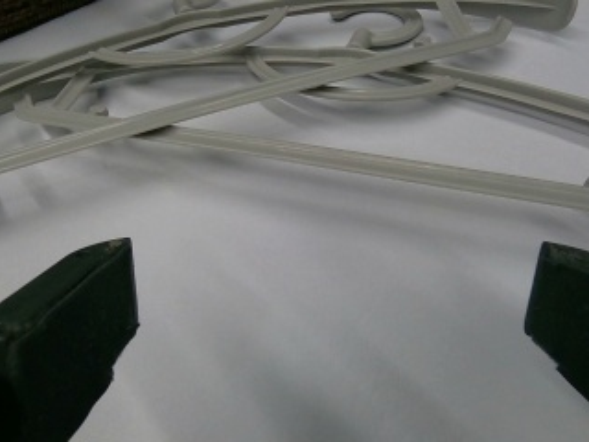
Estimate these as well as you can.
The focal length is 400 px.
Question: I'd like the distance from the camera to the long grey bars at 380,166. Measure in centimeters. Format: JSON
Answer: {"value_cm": 17.7}

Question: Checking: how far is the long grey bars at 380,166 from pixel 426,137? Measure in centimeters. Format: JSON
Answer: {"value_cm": 4.2}

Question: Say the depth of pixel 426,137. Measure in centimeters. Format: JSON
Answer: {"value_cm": 20.1}

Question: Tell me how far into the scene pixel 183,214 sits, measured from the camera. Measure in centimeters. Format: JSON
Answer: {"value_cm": 18.5}

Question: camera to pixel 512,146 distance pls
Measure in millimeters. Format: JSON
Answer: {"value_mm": 192}

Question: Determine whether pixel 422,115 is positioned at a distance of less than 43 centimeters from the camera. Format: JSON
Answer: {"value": true}

